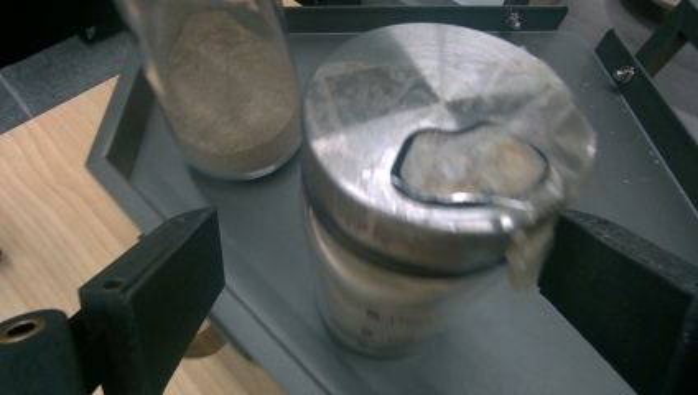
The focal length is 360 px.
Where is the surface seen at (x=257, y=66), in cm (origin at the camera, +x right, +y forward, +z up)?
(-3.4, 13.5, 5.0)

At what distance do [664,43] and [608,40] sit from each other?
3.8 centimetres

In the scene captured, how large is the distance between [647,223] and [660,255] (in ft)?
0.44

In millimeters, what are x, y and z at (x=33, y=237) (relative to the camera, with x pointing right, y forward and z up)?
(-253, 286, -32)

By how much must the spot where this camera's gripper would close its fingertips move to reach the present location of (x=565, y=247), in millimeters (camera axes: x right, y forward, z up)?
(42, -29, -3)

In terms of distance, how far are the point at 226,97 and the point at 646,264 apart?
0.14m

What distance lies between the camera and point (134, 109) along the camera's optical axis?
18.4 centimetres

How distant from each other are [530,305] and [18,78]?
159.3 centimetres

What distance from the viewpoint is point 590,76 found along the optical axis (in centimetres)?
22.5

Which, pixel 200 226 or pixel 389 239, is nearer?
pixel 389 239

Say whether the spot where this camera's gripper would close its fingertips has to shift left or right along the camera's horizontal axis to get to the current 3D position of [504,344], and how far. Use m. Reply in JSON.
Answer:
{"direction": "right", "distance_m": 0.053}

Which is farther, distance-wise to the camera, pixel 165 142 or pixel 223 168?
pixel 165 142

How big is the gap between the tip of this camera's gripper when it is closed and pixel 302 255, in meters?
0.06

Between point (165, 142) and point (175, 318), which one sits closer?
point (175, 318)

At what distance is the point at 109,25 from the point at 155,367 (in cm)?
164.5

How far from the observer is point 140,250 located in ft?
0.23

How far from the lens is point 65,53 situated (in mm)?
1230

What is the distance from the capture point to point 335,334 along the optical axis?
13.8 centimetres

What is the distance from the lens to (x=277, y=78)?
14.5 cm

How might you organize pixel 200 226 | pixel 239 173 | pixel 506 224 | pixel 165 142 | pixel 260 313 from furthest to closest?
1. pixel 165 142
2. pixel 239 173
3. pixel 260 313
4. pixel 200 226
5. pixel 506 224

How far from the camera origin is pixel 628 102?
212mm

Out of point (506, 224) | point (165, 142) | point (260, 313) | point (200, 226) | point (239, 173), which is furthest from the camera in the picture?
point (165, 142)

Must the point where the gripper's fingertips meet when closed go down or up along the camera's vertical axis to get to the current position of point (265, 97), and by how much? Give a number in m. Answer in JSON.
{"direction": "up", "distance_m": 0.049}

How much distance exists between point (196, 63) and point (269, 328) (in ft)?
0.34

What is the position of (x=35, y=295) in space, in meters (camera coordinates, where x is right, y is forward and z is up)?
(-0.231, 0.262, -0.072)

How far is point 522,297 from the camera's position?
150 mm

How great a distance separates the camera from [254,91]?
14.1 centimetres
